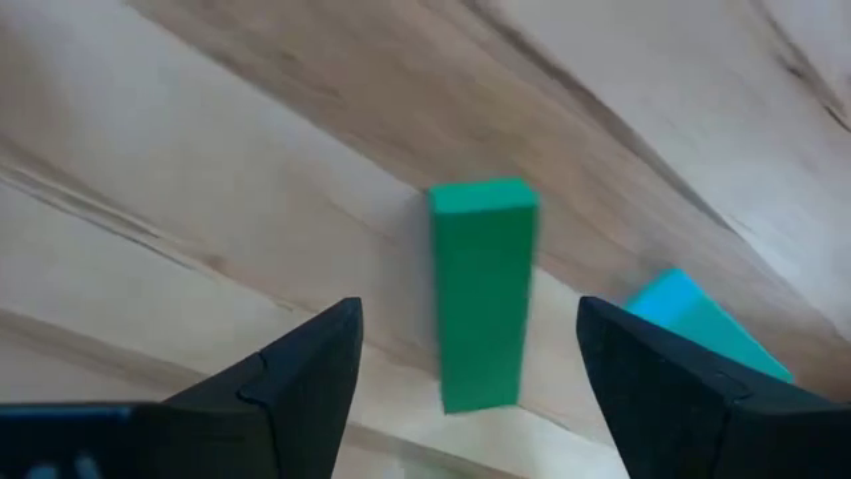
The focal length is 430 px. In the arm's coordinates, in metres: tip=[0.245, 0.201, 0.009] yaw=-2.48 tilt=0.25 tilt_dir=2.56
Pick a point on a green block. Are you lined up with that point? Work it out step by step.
Green block: pixel (482, 293)
Where the gripper would land: (470, 290)
Error right in the image ≈ 0.004 m
Error up in the image ≈ -0.002 m
Image right, in the arm's axes = (cos(yaw), sin(yaw)) = (cos(-2.48), sin(-2.48)) = (-0.789, -0.614)
Image up, in the arm's axes = (-sin(yaw), cos(yaw)) = (0.614, -0.789)
Move = error right × image right + error up × image up = 0.004 × (-0.789, -0.614) + (-0.002) × (0.614, -0.789) = (-0.004, -0.001) m
Goal = tip + move = (0.245, 0.201) + (-0.004, -0.001) = (0.241, 0.200) m
Distance to move = √((-0.004)² + (-0.001)²) = 0.004 m
Lined up (within 0.02 m)? 0.004 < 0.02, so yes
